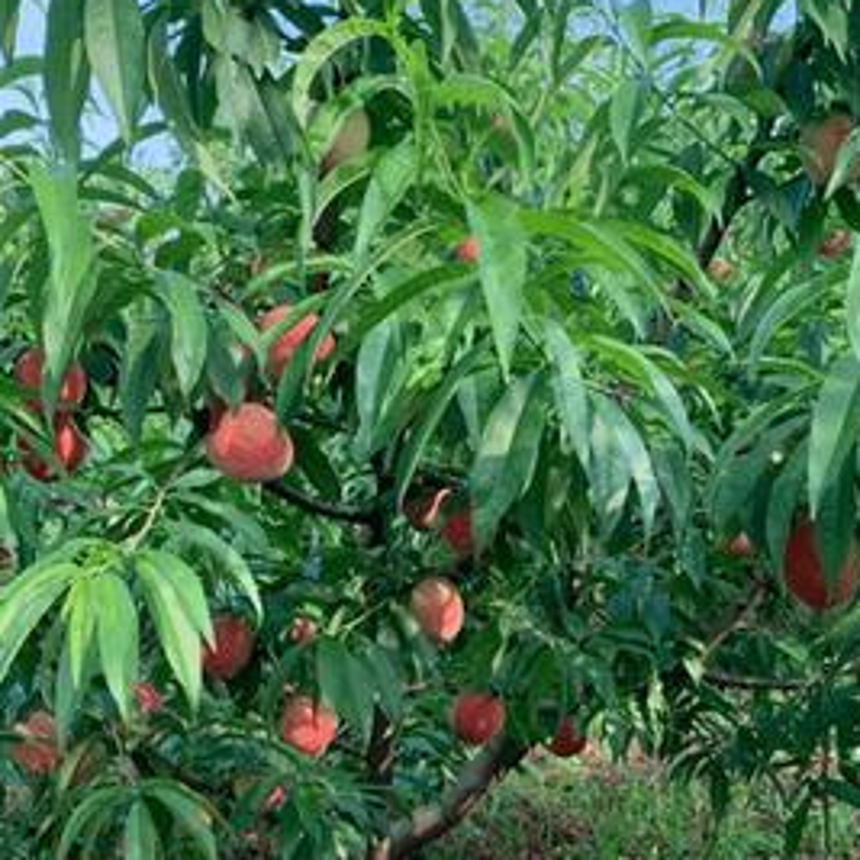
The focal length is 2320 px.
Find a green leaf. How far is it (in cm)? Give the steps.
Position in the image: (62, 268)
Edges: (49, 407), (62, 172)
Span in pixels = sqrt((62 - 49)^2 + (407 - 172)^2) = 235 px
Real span: about 14.7 cm
Depth = focal length * real span / span in pixels = 2320 * 14.7 / 235 = 145.1 cm
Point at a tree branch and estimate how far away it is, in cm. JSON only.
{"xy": [455, 797], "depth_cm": 228.2}
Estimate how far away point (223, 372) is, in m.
1.621
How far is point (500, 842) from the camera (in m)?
3.134
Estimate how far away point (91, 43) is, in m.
1.553
